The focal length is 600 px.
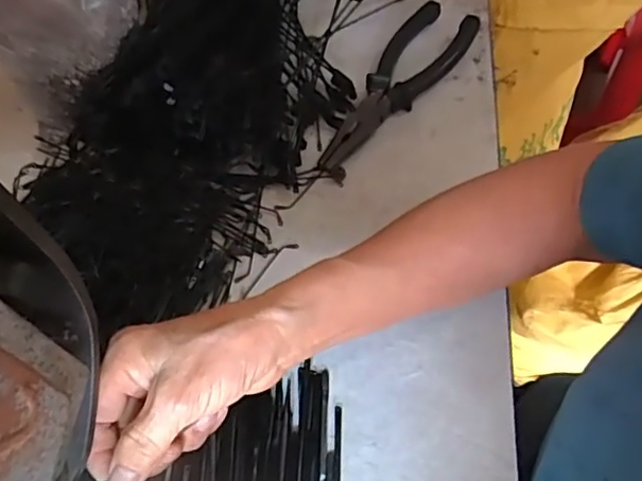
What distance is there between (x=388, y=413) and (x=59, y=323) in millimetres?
197

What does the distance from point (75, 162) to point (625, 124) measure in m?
0.736

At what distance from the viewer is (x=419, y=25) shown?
1.680 feet

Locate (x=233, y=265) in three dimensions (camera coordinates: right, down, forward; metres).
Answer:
(-0.061, 0.018, 0.411)

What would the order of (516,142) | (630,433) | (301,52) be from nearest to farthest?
1. (630,433)
2. (301,52)
3. (516,142)

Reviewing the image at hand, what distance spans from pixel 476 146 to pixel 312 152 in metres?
0.122

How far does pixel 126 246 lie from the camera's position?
0.402m

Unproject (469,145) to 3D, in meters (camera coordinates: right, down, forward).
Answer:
(0.110, -0.069, 0.455)

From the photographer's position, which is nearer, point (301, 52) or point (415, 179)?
point (415, 179)

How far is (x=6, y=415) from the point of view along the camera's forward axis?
167 millimetres

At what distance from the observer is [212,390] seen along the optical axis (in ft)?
0.893

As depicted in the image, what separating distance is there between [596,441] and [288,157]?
273 mm

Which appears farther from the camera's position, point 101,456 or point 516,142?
point 516,142

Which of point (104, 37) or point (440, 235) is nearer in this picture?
point (440, 235)

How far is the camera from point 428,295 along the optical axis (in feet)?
1.078

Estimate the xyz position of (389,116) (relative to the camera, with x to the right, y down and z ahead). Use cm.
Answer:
(5.2, -9.4, 46.8)

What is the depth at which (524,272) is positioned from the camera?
13.93 inches

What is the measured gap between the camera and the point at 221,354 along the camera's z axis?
27.2cm

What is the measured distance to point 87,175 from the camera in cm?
43.1

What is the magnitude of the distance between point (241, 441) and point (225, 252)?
0.132m

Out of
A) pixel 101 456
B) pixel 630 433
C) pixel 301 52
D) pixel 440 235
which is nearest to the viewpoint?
pixel 630 433

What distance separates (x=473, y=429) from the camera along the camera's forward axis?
34.7cm

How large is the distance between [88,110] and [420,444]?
31.8cm
